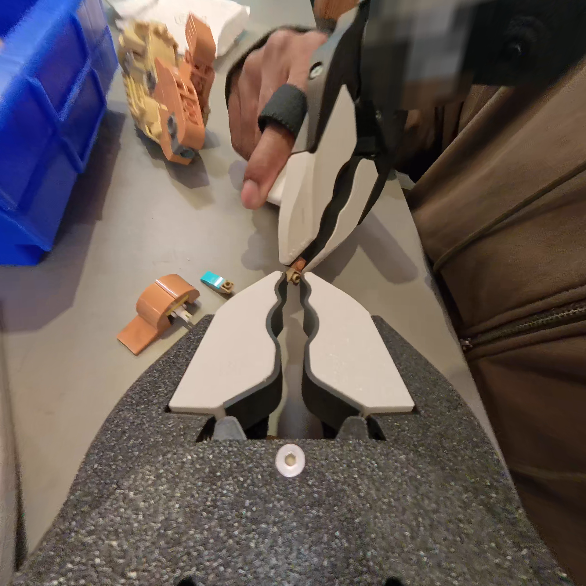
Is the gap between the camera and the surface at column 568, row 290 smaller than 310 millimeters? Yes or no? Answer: Yes
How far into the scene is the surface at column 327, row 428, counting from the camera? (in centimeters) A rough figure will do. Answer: 15 centimeters
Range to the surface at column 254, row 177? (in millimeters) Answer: 139 millimeters
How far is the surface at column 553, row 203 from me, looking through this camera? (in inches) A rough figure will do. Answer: 6 inches
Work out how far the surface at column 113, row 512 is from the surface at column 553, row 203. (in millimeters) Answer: 238 millimeters
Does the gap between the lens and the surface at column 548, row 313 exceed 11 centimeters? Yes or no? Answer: Yes
